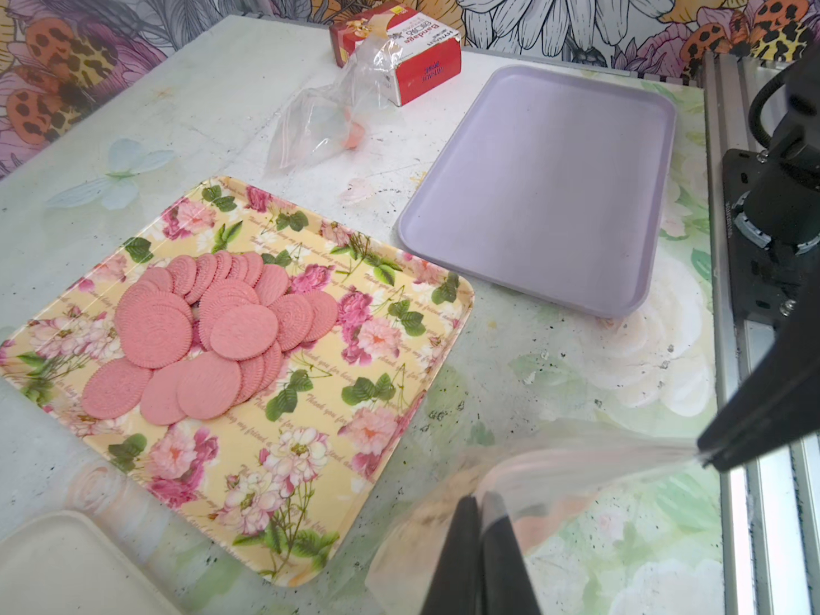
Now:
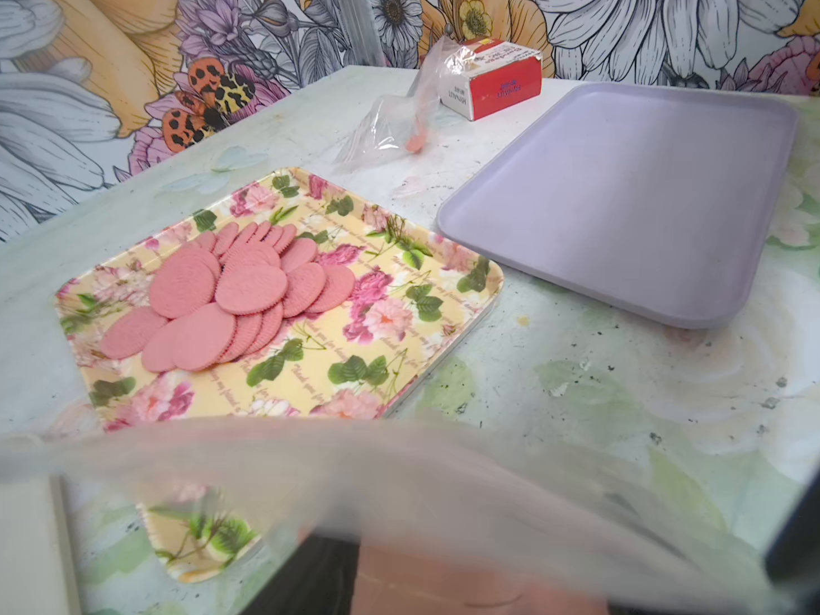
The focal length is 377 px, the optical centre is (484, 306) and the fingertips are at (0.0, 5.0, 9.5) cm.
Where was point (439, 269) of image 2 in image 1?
[411, 283]
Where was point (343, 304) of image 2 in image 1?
[333, 330]
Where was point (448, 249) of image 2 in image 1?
[418, 266]
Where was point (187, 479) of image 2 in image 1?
[249, 511]
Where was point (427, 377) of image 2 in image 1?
[430, 386]
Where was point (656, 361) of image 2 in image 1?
[592, 344]
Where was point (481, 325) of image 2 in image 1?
[461, 333]
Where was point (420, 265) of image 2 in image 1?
[393, 281]
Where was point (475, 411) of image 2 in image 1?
[472, 406]
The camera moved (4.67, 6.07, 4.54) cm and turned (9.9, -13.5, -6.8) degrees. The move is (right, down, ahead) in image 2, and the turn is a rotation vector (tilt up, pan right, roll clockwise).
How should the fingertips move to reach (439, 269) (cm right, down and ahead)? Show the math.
Same point in image 1: (411, 283)
Lens distortion: small
Without the rotation = (411, 283) rotated by (-9.9, 13.5, 6.8) degrees = (500, 345)
Shift in y = 345 − 269 = 76 px
Pixels from centre = 345 − 306 = 39 px
Depth = (focal length × move down − pixels from centre × move ahead) / shift = (377 × 6.07 − 39 × 4.54) / 76 = (2288.39 − 177.06) / 76 = 2111.33 / 76 = 27.8 cm
Right of the camera = (x − centre x) × depth / focal length = (439 − 484) × 27.8 / 377 = -3.3 cm
Down from the camera = (y − centre y) × depth / focal length = (269 − 306) × 27.8 / 377 = -2.7 cm
Offset = (right, down, depth) − fingertips = (-3.3, -2.7, 27.8) − (0.0, 5.0, 9.5) = (-3.3, -7.7, 18.3) cm
If I closed now, would that point be between the fingertips? no
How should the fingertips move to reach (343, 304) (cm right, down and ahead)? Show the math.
Same point in image 1: (333, 330)
Lens distortion: small
Without the rotation = (333, 330) rotated by (-9.9, 13.5, 6.8) degrees = (421, 381)
Shift in x = 421 − 343 = 78 px
Pixels from centre = 421 − 484 = -63 px
Depth = (focal length × move right − pixels from centre × move ahead) / shift = (377 × 4.67 − (-63) × 4.54) / 78 = (1760.59 − (-286.02)) / 78 = 2046.61 / 78 = 26.2 cm
Right of the camera = (x − centre x) × depth / focal length = (343 − 484) × 26.2 / 377 = -9.8 cm
Down from the camera = (y − centre y) × depth / focal length = (304 − 306) × 26.2 / 377 = -0.1 cm
Offset = (right, down, depth) − fingertips = (-9.8, -0.1, 26.2) − (0.0, 5.0, 9.5) = (-9.8, -5.1, 16.7) cm
If I closed now, would that point be between the fingertips? no
